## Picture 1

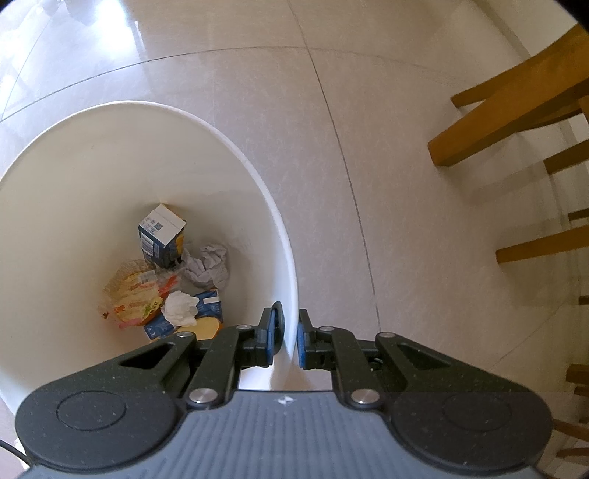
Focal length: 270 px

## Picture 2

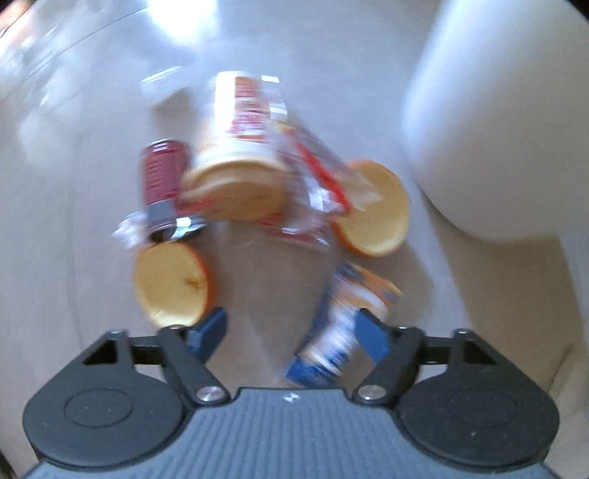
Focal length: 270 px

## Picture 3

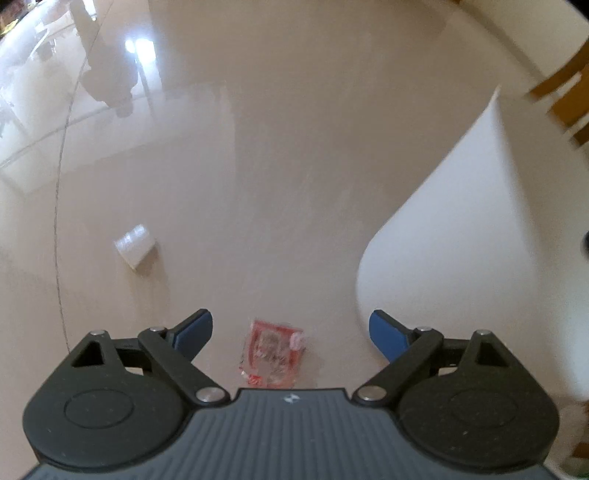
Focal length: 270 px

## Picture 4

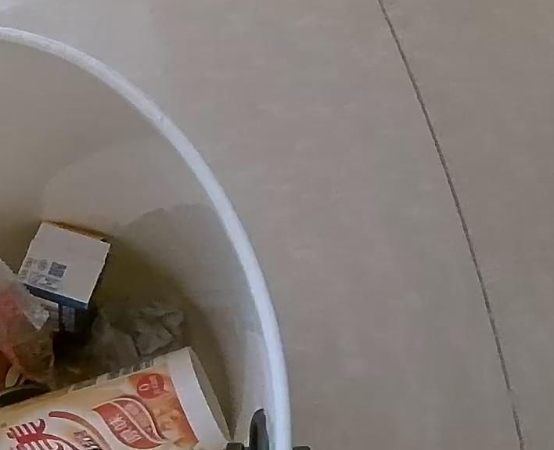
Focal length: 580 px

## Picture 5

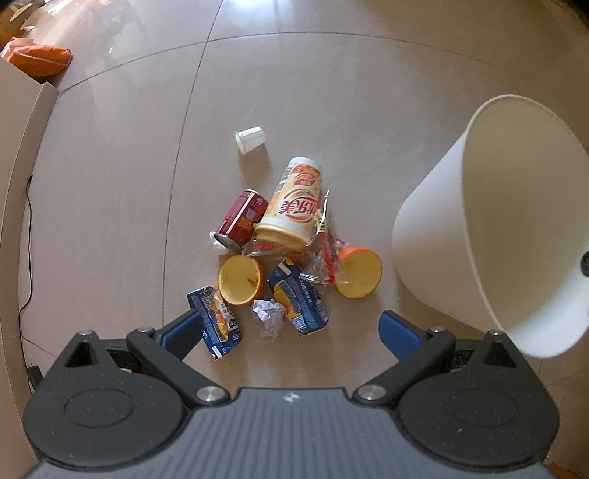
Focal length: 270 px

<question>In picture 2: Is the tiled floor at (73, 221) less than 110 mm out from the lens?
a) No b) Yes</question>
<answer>a)</answer>
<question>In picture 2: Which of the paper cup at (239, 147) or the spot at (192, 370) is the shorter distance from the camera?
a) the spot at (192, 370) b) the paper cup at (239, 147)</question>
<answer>a)</answer>
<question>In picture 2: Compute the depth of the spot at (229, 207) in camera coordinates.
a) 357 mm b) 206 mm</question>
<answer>b)</answer>
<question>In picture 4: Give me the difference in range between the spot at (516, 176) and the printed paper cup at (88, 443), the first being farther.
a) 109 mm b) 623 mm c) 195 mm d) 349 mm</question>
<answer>c)</answer>
